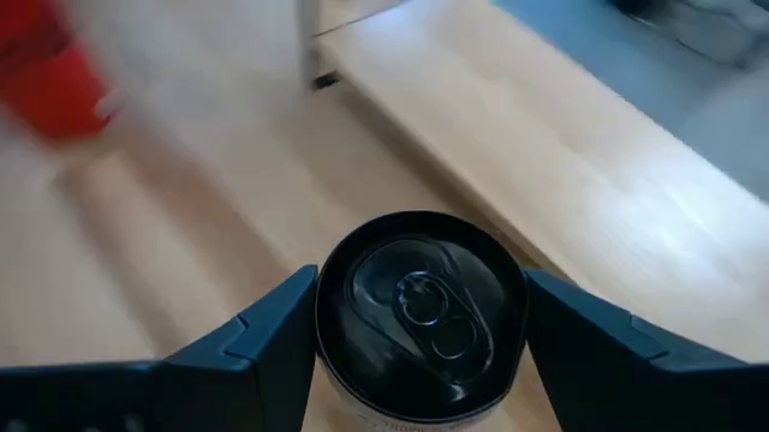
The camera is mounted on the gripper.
Distance from the fingertips to the canned beverage at pixel x=421, y=300: 15 millimetres.
